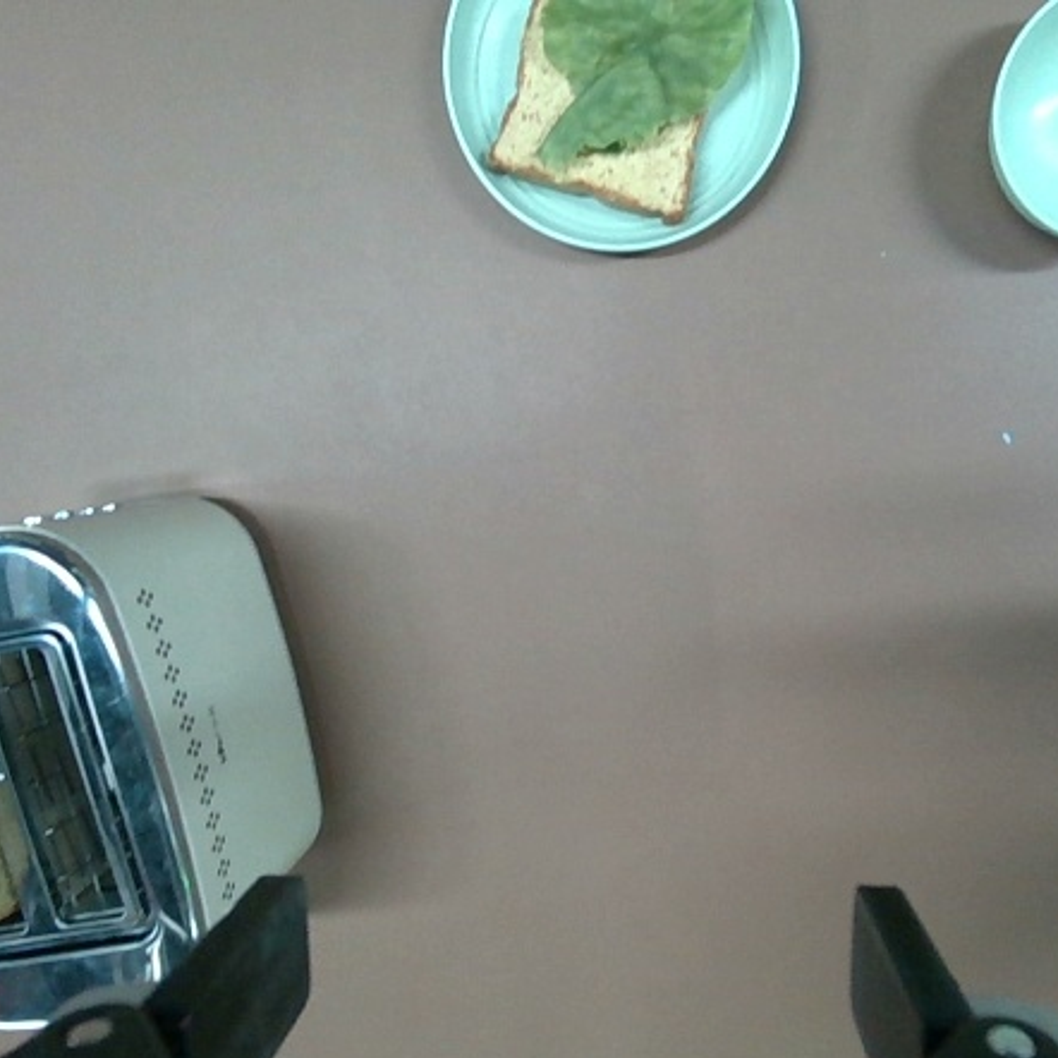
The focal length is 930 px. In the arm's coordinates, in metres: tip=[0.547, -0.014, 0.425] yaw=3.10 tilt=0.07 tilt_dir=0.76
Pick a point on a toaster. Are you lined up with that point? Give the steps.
Toaster: at (84, 719)
Going straight down, the gripper lands at: (657, 588)
Gap right in the picture: about -0.262 m
Gap up in the picture: about -0.032 m
Picture right, in the arm's axes = (cos(yaw), sin(yaw)) = (cos(3.10), sin(3.10)) = (-0.999, 0.042)
Picture up, in the arm's axes = (-sin(yaw), cos(yaw)) = (-0.042, -0.999)
Move = gap right * picture right + gap up * picture up = -0.262 * (-0.999, 0.042) + (-0.032) * (-0.042, -0.999) = (0.263, 0.021) m
Goal = tip + move = (0.547, -0.014) + (0.263, 0.021) = (0.810, 0.007) m
Length of the move = sqrt(0.263^2 + 0.021^2) = 0.264 m
Lined up (within 0.02 m)? 0.264 >= 0.02, so no
